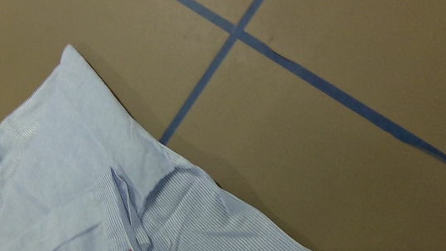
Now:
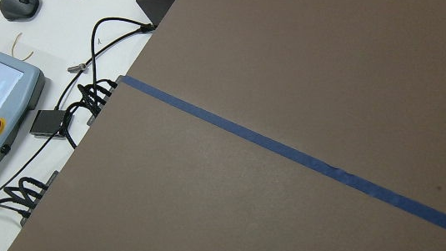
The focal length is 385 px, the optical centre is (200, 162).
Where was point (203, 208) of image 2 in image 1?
[81, 12]
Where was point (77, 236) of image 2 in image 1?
[6, 35]
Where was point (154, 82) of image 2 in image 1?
out of view
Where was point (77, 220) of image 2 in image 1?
[5, 24]
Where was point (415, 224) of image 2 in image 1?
[193, 18]
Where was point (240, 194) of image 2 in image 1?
[103, 2]
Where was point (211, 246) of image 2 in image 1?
[82, 37]
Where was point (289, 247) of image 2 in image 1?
[125, 35]
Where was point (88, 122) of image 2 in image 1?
out of view
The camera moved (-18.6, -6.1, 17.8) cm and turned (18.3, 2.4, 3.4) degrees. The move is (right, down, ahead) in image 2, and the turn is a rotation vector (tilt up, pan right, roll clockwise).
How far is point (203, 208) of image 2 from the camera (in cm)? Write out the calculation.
In image 1: (81, 12)
Lens distortion: small
Corrected for the turn = (81, 12) rotated by (-18.3, -2.4, -3.4) degrees = (67, 148)
Shift in x = 67 − 203 = -136 px
Pixels from centre = 67 − 200 = -133 px
Depth = (focal length × move right − pixels from centre × move ahead) ÷ shift = (385 × (-18.6) − (-133) × 17.8) ÷ (-136) = (-7161 − (-2367.4)) ÷ (-136) = -4793.6 ÷ (-136) = 35.2 cm
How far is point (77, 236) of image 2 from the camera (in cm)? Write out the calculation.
In image 1: (6, 35)
Lens distortion: small
Corrected for the turn = (6, 35) rotated by (-18.3, -2.4, -3.4) degrees = (-8, 173)
Shift in x = -8 − 77 = -85 px
Pixels from centre = -8 − 200 = -208 px
Depth = (focal length × move right − pixels from centre × move ahead) ÷ shift = (385 × (-18.6) − (-208) × 17.8) ÷ (-85) = (-7161 − (-3702.4)) ÷ (-85) = -3458.6 ÷ (-85) = 40.7 cm
